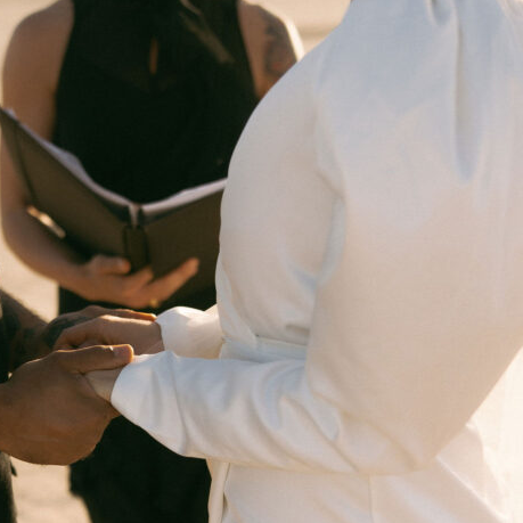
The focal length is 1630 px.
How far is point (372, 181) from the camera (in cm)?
160.8
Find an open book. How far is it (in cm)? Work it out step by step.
Pixel: (115, 211)
Edge pixels: (6, 146), (215, 260)
Apparent size = √((215 − 6)² + (260 − 146)²) = 238 px
Real size ≈ 36.0 cm
Distance from the camera = focal length × real size ÷ apparent size = 1630 × 36.0 ÷ 238 = 246.6 cm
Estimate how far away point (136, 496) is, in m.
2.63
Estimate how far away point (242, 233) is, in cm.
176.6
